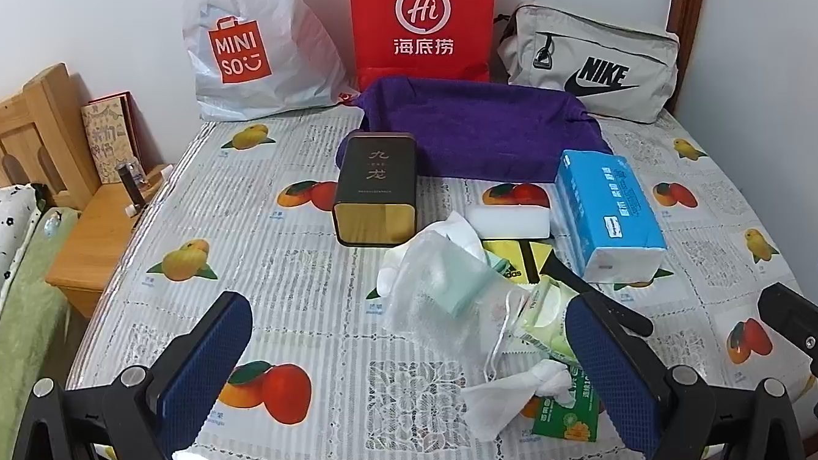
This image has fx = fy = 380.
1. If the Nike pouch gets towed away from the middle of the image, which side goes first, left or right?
Right
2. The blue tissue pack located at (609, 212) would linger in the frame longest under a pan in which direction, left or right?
Right
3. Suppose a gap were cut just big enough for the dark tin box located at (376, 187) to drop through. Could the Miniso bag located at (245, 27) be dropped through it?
No
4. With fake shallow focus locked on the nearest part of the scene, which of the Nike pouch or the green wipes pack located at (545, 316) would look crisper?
The green wipes pack
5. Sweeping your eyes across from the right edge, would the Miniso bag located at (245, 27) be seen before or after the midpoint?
After
